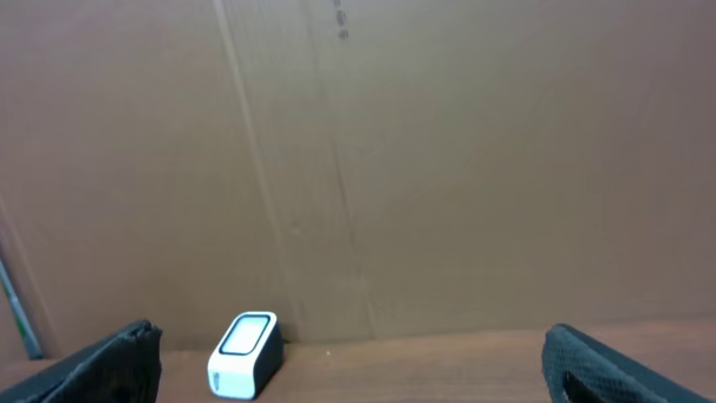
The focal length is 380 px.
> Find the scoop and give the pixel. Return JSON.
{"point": null}
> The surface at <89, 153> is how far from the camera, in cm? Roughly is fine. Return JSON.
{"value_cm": 74}
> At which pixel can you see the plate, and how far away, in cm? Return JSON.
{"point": null, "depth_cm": null}
